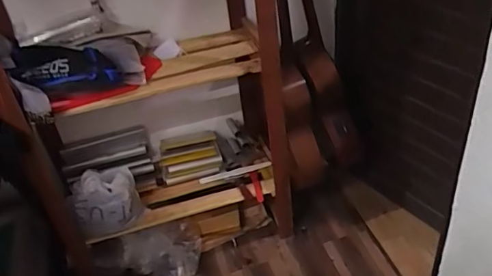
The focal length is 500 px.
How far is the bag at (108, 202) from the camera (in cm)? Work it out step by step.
Endpoints: (89, 169), (114, 233)
Real span ≈ 22.8 cm
Span in pixels = √((114 - 89)² + (233 - 169)²) = 69 px
Depth = focal length · real span / span in pixels = 500 · 22.8 / 69 = 165.2 cm
